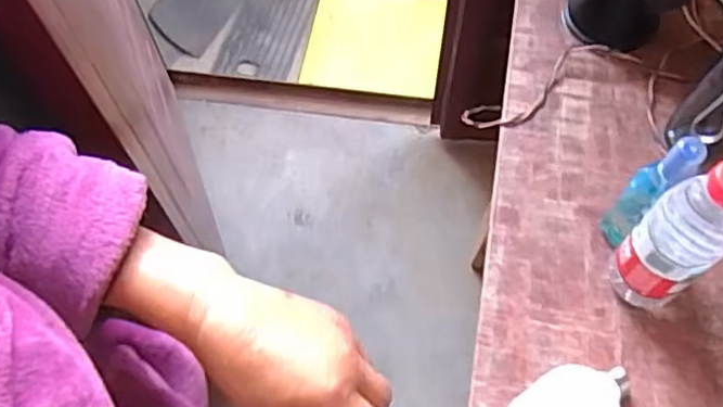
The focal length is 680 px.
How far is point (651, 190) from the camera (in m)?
0.589
